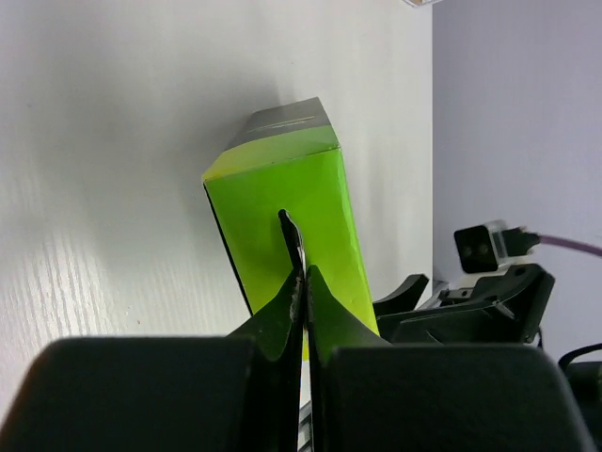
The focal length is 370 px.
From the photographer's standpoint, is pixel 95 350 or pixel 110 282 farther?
pixel 110 282

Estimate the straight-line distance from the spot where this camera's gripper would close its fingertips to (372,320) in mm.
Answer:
40

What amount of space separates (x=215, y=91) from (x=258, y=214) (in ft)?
0.559

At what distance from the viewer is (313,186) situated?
134mm

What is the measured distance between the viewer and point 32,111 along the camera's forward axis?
187 mm

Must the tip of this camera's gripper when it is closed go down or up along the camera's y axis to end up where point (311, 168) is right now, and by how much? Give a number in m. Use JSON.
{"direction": "up", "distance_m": 0.040}

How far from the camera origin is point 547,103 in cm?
52.2

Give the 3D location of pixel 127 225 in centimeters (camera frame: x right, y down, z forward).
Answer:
(-11.2, -0.1, 23.0)

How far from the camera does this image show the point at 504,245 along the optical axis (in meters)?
0.291

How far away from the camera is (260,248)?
0.141 metres

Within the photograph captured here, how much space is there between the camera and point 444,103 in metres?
0.605

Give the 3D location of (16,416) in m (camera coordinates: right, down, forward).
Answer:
(-0.024, 0.016, 0.030)

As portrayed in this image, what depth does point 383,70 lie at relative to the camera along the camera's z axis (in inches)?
17.48

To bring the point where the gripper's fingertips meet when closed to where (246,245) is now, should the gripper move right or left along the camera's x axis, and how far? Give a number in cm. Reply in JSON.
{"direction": "left", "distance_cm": 2.1}

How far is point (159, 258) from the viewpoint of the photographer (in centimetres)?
24.8

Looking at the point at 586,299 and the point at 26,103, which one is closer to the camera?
the point at 26,103

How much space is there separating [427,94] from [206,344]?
586mm

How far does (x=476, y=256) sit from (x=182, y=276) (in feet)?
0.769

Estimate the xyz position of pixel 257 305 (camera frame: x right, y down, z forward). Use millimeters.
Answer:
(-20, 32, 151)

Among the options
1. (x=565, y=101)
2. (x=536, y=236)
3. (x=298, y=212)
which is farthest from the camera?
(x=565, y=101)

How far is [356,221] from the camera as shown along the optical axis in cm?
42.7

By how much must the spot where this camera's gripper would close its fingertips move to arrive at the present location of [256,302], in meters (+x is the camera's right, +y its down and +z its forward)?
(-0.019, 0.012, 0.001)

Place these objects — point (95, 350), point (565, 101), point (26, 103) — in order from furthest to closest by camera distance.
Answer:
point (565, 101) → point (26, 103) → point (95, 350)

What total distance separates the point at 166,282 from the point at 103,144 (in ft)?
0.320

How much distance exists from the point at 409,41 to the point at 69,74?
1.410ft

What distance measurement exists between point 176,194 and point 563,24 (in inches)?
21.96
